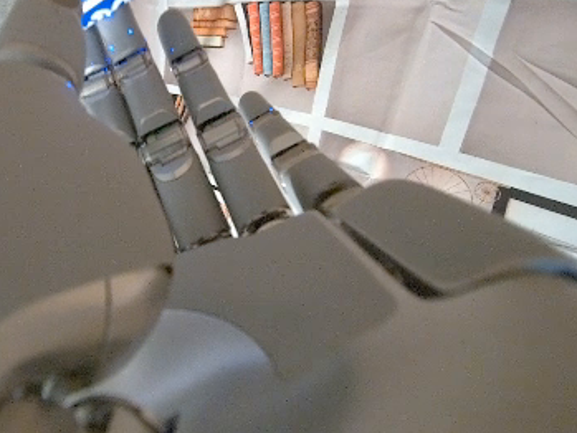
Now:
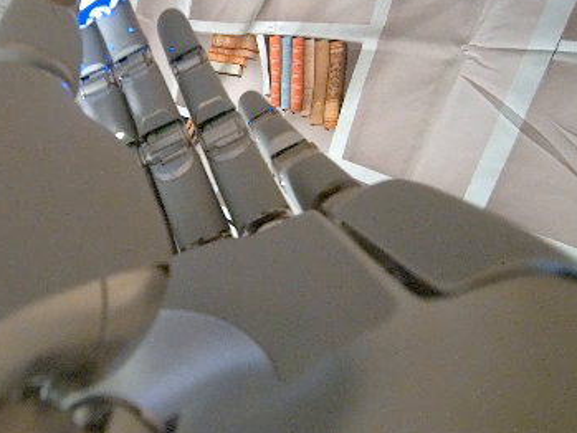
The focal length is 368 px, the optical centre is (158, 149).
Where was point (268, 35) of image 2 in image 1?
[246, 3]
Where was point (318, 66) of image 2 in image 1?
[295, 29]
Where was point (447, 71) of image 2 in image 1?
[417, 19]
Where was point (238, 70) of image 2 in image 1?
[221, 41]
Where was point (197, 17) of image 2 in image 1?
out of view
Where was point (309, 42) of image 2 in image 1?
[286, 5]
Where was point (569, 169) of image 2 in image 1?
[535, 101]
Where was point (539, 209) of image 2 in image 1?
[510, 142]
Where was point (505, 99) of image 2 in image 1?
[473, 40]
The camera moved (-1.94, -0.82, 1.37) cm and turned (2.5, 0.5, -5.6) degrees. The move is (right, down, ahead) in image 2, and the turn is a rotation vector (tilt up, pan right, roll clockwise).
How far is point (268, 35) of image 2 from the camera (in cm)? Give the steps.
In image 1: (246, 3)
Lens distortion: small, but non-square pixels can throw off triangulation
Depth ~ 56.5 cm
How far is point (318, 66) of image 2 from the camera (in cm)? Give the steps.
In image 1: (295, 29)
Lens distortion: small, but non-square pixels can throw off triangulation
Depth ~ 50.8 cm
